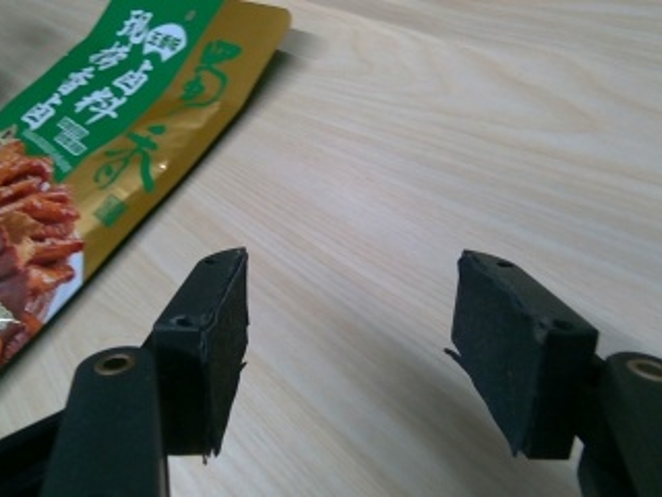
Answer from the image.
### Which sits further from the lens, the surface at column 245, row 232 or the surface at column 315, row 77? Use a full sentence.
Of the surface at column 315, row 77 and the surface at column 245, row 232, the one farther from the camera is the surface at column 315, row 77.

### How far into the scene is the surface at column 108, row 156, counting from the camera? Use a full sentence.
The depth of the surface at column 108, row 156 is 22.0 cm.

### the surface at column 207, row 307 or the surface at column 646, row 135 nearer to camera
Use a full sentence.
Of the surface at column 207, row 307 and the surface at column 646, row 135, the shallower in depth is the surface at column 207, row 307.

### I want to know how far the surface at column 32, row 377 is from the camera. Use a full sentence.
From the lens, the surface at column 32, row 377 is about 18.0 cm away.

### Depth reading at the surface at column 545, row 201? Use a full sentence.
Measured from the camera, the surface at column 545, row 201 is 15.2 cm away.

